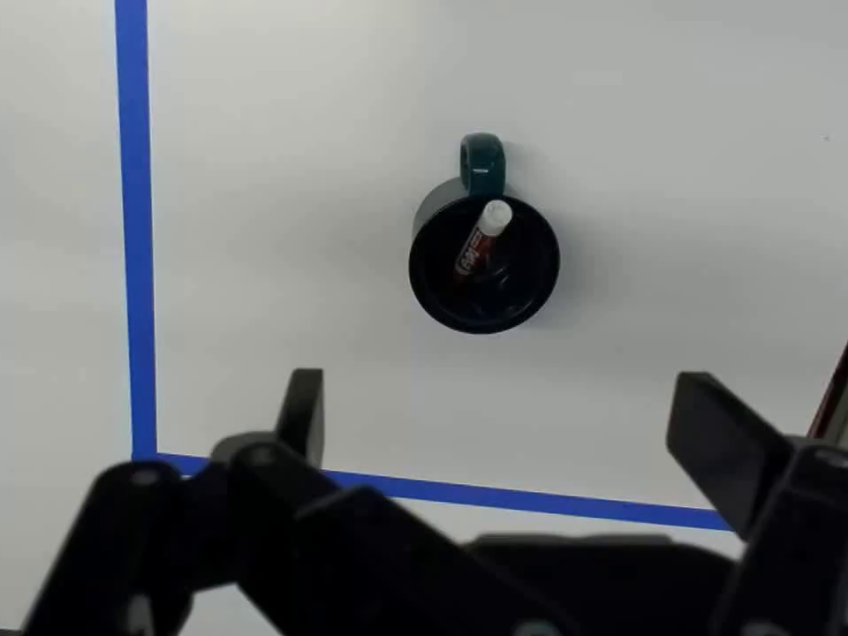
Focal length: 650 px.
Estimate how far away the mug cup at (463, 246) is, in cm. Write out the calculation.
Physical size ≈ 9.6 cm
Edges: (409, 279), (532, 206)
Size in pixels = √((532 − 409)² + (279 − 206)²) = 143 px
Distance from the camera = focal length × physical size ÷ size in pixels = 650 × 9.6 ÷ 143 = 43.6 cm
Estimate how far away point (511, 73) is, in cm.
48.4
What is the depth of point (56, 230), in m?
0.544
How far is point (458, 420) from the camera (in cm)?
60.8
